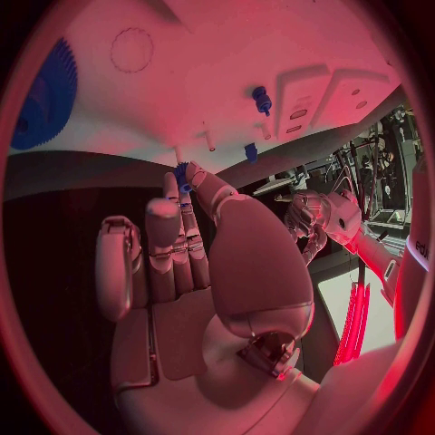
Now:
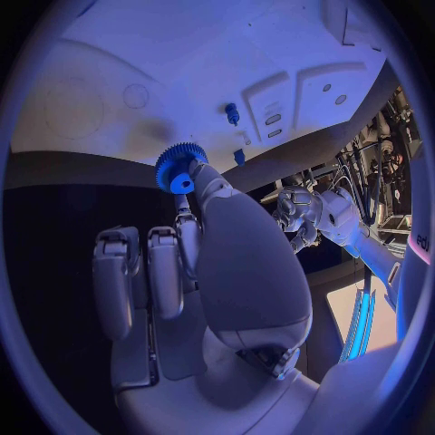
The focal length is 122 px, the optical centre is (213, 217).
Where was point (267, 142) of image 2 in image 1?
[283, 137]
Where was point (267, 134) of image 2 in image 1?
[287, 129]
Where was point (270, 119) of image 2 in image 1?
[296, 113]
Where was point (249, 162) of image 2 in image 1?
[258, 157]
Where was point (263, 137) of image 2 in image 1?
[281, 131]
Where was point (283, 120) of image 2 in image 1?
[306, 116]
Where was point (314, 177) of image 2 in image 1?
[307, 170]
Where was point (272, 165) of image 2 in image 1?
[275, 160]
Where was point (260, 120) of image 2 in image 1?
[287, 112]
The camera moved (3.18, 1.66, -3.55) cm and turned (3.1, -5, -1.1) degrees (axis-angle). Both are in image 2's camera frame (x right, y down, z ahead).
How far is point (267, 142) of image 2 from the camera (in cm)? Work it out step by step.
In image 1: (283, 137)
Lens distortion: too large to triangulate
Depth by eye ~ 20.1 cm
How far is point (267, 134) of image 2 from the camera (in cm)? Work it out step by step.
In image 1: (287, 129)
Lens distortion: too large to triangulate
Depth by eye ~ 17.5 cm
